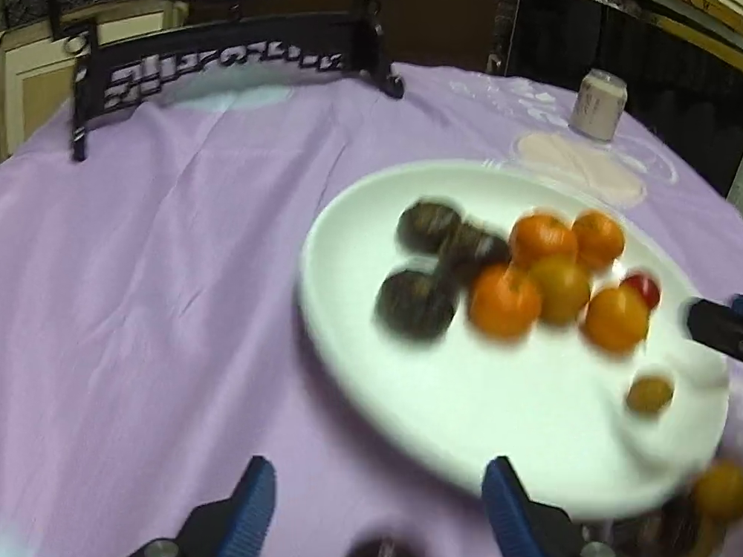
Query: From this vantage point, how far off is the purple cloth? A rough figure will do. Reply in plain English.
Result: That's 8 inches.
Query: In this image, is the dark fruit at pixel (416, 303) narrower than 0.83 inches?
Result: no
Query: distance camera the dark fruit at pixel (416, 303)
A rough figure will do. Reply in plain English.
Result: It's about 9 inches away.
Query: Length of the straight line joining the purple cloth at pixel (94, 350) and the white plate at pixel (461, 400)? A rough figure will do. Reply in plain English.
Result: Estimated: 8 inches.
